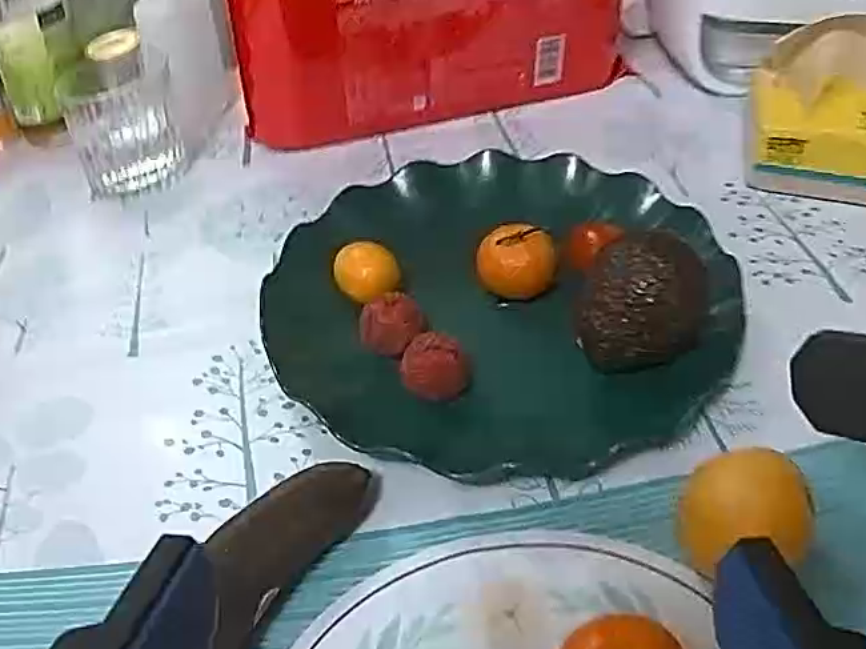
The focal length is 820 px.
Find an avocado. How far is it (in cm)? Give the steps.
Position in the image: (644, 303)
Endpoints: (642, 229), (642, 369)
Size in pixels = 369 - 229 = 140 px
Physical size ≈ 6.3 cm
Depth = focal length * physical size / size in pixels = 820 * 6.3 / 140 = 36.9 cm
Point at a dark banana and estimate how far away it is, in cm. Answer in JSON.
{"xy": [261, 569], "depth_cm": 28.9}
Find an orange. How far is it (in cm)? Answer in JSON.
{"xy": [744, 505], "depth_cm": 27.7}
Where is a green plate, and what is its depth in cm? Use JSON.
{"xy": [328, 356], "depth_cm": 39.0}
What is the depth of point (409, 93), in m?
0.553
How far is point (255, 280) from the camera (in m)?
0.457
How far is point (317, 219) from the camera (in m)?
0.458
